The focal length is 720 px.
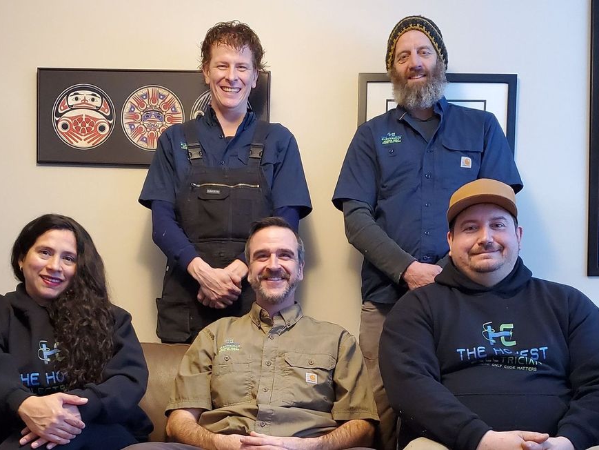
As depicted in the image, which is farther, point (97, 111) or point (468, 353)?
point (97, 111)

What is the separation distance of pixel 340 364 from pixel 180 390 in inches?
22.3

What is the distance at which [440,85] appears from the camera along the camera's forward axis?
9.63 ft

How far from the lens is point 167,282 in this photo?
2992 millimetres

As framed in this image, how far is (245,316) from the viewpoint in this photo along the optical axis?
2.67 metres

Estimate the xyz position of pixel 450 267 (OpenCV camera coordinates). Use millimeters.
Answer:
(515, 145, 2465)

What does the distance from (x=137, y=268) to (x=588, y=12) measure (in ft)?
7.78

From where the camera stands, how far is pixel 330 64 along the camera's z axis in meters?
3.31

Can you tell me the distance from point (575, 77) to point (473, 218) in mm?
1276

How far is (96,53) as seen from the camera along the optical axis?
3334mm

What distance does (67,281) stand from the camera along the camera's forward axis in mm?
2472

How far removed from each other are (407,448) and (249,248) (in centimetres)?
92

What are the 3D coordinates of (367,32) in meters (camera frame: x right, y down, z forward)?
(0.31, -0.88, 3.31)

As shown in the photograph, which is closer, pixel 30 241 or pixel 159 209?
pixel 30 241

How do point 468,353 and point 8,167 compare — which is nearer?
point 468,353

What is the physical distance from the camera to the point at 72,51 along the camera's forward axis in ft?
11.0

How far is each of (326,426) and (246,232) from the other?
87 cm

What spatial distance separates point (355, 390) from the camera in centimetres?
246

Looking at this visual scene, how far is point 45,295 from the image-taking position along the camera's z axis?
2433 millimetres

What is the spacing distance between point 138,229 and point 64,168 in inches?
17.6

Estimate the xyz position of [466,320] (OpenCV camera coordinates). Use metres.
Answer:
(0.54, 0.31, 2.35)
